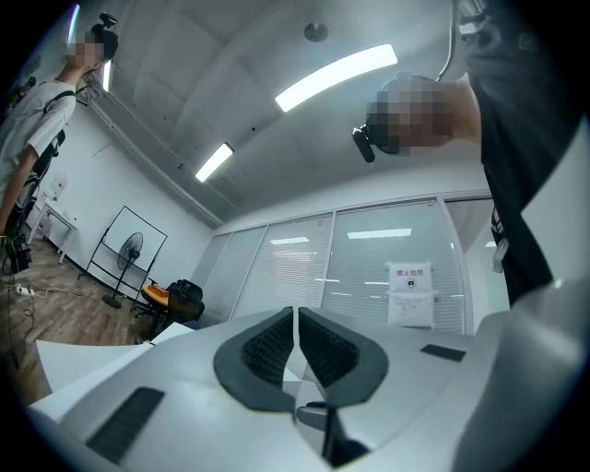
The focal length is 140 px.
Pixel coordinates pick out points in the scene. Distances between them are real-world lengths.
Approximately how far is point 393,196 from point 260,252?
77.45 inches

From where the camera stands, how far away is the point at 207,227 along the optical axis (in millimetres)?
3879

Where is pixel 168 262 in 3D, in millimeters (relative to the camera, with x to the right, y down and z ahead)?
(-3315, 679, 2858)

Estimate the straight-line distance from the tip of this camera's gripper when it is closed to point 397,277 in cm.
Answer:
122.0

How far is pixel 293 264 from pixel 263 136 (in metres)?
2.523

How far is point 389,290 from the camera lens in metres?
0.949

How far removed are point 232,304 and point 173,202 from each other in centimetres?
336.5

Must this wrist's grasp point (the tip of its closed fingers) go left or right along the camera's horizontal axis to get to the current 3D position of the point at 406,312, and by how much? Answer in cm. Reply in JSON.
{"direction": "right", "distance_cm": 81.2}

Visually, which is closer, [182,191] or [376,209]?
[376,209]

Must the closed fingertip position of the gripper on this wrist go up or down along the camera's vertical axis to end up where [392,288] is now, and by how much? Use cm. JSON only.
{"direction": "down", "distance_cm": 36.2}

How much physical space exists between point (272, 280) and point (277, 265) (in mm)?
214

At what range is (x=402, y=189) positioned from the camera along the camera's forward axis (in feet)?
4.420

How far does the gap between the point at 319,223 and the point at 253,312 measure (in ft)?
4.645

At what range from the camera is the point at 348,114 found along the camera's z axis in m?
1.675

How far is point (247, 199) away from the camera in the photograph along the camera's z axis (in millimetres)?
3731

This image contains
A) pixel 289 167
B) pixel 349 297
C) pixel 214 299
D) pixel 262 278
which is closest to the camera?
pixel 349 297

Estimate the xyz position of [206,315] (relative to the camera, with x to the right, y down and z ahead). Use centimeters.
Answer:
(-159.6, 143.8, 206.8)

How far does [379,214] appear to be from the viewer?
136.8 centimetres

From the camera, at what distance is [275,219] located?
7.809ft

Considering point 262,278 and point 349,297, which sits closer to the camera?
point 349,297

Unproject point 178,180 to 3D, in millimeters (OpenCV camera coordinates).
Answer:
(-3331, -1604, 3120)

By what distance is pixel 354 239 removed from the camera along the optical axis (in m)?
1.381

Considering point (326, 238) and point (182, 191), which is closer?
point (326, 238)

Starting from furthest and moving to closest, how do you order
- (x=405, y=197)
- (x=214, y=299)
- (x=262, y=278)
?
(x=214, y=299) → (x=262, y=278) → (x=405, y=197)

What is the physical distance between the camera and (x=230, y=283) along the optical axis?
2152 millimetres

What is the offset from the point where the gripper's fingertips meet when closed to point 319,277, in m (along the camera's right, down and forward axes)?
(0.238, 0.363, 1.265)

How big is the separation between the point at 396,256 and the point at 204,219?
4634mm
